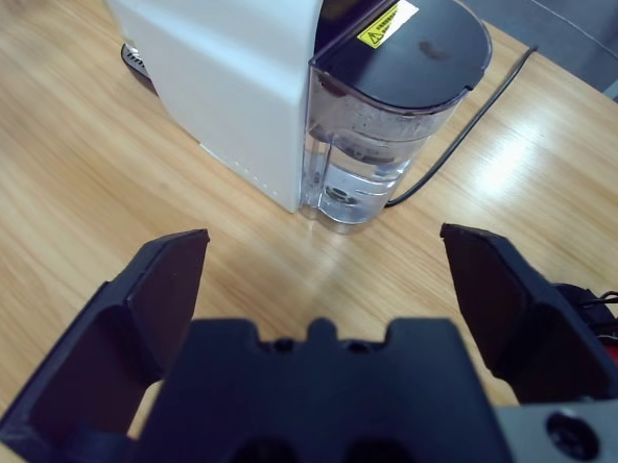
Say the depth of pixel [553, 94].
Approximately 400 millimetres
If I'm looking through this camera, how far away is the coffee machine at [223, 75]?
Approximately 201 millimetres
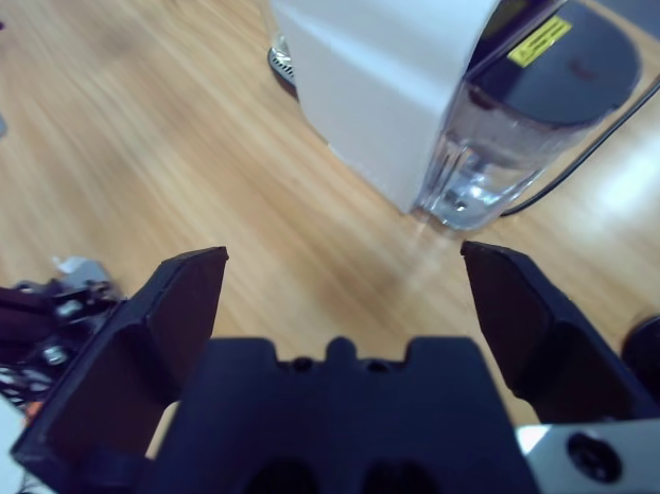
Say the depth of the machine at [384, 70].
Approximately 212 millimetres
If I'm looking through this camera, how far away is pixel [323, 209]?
Approximately 341 millimetres
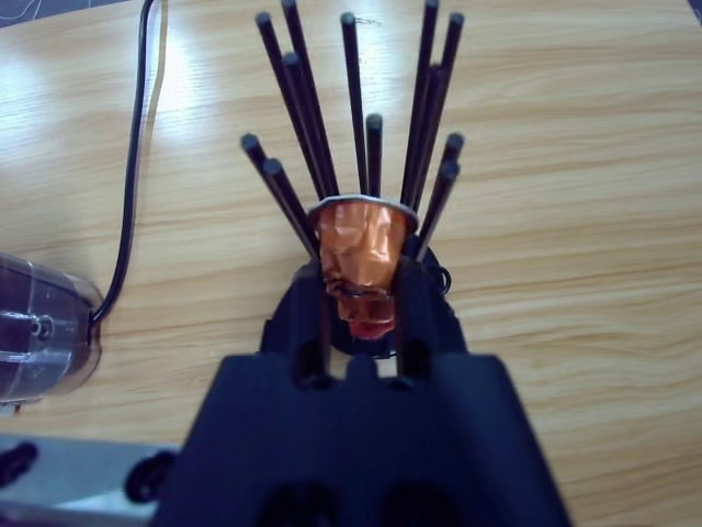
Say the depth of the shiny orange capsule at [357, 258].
Approximately 104 millimetres
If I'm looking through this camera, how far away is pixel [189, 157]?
Approximately 293 millimetres
